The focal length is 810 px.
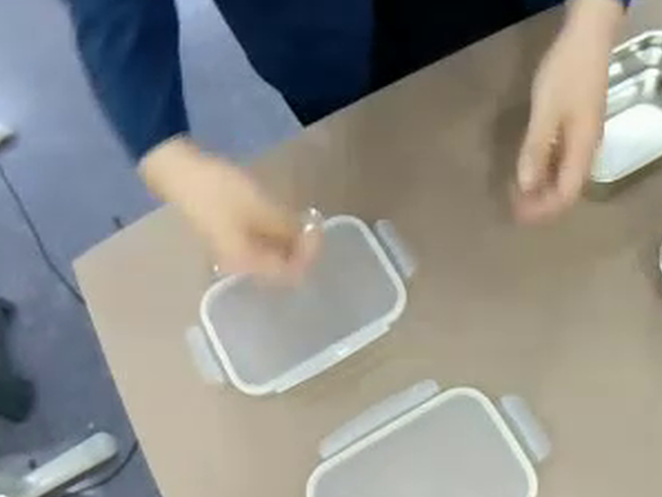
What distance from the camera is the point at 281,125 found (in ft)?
6.448

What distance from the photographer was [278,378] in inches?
29.09

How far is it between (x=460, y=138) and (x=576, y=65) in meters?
0.181

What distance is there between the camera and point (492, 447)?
2.238 ft

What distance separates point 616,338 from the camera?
2.299 feet

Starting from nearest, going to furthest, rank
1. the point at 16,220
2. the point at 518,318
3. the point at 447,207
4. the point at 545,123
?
the point at 545,123
the point at 518,318
the point at 447,207
the point at 16,220

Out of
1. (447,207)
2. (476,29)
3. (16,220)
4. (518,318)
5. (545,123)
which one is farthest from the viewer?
(16,220)

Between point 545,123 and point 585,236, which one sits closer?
point 545,123

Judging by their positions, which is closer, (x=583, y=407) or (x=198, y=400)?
(x=583, y=407)

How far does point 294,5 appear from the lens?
0.807m

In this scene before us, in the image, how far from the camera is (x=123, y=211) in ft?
6.414

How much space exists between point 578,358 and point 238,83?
1524 millimetres

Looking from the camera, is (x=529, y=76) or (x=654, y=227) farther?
(x=529, y=76)

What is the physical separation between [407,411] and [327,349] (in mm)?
95

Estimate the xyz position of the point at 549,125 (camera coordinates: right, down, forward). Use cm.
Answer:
(18.5, -10.8, 66.7)

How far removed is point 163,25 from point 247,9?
6.35 inches

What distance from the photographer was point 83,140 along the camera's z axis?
2.082m

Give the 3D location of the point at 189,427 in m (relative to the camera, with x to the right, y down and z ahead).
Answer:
(-0.137, 0.168, 0.750)

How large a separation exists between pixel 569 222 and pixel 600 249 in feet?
0.134

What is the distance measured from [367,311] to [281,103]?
1320mm

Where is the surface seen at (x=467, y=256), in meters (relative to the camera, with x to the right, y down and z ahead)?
(0.130, 0.007, 0.766)

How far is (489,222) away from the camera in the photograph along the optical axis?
77.6 centimetres

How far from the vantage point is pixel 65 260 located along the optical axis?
193.2 cm
